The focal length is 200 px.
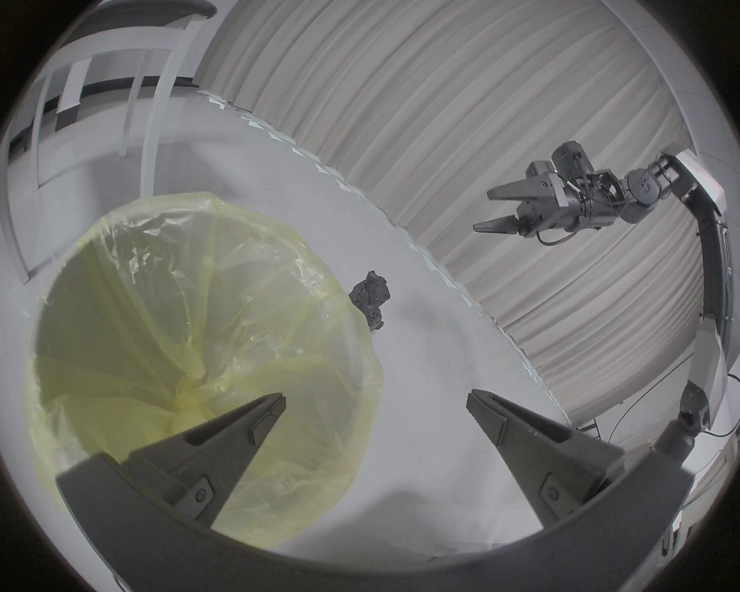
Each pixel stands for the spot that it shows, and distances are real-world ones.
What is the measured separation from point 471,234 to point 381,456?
4.015 feet

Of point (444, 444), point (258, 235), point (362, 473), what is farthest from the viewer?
point (444, 444)

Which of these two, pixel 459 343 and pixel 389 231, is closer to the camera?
pixel 459 343

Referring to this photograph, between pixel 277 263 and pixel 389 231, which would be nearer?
pixel 277 263

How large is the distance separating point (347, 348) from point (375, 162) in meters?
1.241

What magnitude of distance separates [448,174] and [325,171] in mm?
745

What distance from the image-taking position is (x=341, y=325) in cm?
16.2

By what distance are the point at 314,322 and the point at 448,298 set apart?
41.35 inches

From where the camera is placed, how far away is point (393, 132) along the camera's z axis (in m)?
0.933

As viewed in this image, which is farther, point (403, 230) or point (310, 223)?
point (403, 230)

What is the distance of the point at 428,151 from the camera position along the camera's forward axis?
3.155 feet

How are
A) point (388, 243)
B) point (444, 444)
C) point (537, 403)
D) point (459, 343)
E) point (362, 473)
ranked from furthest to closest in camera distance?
point (537, 403) → point (388, 243) → point (459, 343) → point (444, 444) → point (362, 473)

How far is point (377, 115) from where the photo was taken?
89.5 centimetres

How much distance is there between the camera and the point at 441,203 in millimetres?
1092

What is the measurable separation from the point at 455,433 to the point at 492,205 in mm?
1168

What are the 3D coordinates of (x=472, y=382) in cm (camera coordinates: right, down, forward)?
(41.9, 34.7, 72.7)

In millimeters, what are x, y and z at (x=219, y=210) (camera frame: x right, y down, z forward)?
(-129, -75, 138)

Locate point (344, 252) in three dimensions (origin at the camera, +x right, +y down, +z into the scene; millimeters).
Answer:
(-91, -159, 695)

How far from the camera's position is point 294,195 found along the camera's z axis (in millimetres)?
716

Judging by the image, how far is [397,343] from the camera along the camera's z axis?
0.587 m

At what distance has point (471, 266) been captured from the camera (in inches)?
48.83

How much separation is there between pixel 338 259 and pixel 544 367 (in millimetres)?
1975

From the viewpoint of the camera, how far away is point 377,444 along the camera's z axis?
0.355 meters
